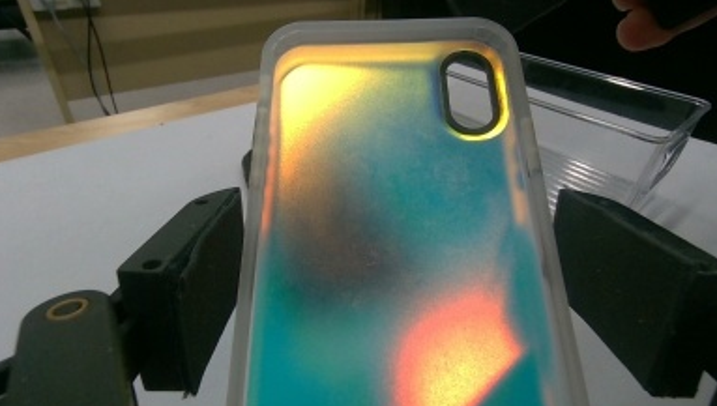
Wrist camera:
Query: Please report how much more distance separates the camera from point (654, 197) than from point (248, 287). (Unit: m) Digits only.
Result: 0.222
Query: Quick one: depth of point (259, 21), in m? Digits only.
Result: 1.464
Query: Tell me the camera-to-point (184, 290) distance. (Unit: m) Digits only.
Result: 0.067
